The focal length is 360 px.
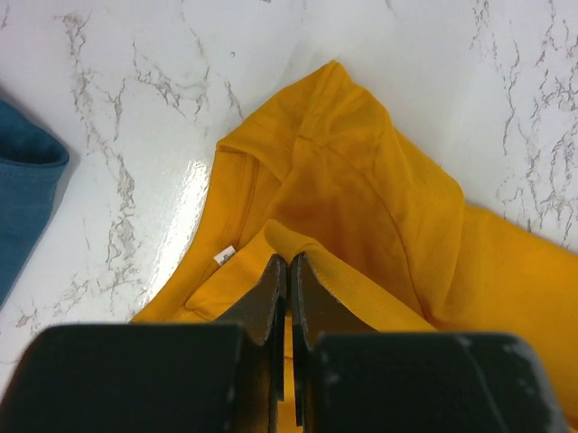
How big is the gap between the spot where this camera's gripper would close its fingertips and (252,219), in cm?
8.4

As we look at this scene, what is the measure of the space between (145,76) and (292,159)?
0.103 m

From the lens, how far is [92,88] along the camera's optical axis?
214 millimetres

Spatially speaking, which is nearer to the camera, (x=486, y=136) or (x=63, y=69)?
(x=63, y=69)

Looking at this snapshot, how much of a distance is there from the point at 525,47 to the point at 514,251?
5.23 inches

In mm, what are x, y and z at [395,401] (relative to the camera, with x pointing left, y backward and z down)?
(-9, -30, 16)

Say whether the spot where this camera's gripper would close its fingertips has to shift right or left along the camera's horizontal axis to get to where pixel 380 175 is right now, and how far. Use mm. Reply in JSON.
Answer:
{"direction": "right", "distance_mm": 53}

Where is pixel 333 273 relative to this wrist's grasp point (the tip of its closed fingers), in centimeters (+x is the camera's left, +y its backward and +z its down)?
(-1.9, -0.7, 0.6)

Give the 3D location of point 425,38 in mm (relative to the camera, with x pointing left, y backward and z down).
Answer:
(-82, -218, -111)

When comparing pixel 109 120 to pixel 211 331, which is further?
pixel 109 120

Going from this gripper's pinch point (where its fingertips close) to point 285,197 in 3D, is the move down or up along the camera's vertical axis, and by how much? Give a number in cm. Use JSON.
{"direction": "up", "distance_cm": 3.1}

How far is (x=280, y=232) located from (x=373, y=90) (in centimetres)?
12.7

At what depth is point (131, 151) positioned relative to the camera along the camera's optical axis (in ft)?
0.729

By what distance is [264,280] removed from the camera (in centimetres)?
11.1

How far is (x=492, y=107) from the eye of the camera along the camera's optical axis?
22.8cm

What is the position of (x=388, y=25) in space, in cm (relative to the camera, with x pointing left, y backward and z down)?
(-5.8, -21.5, -11.8)

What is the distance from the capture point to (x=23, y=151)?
0.694ft

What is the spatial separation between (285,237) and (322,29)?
14.1 cm

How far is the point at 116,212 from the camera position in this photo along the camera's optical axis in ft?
0.752

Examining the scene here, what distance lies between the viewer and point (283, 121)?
210 millimetres

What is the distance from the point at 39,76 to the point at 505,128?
11.59 inches

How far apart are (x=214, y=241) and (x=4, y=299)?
148mm

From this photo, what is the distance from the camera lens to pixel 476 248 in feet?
0.773

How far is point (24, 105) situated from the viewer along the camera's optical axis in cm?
21.3
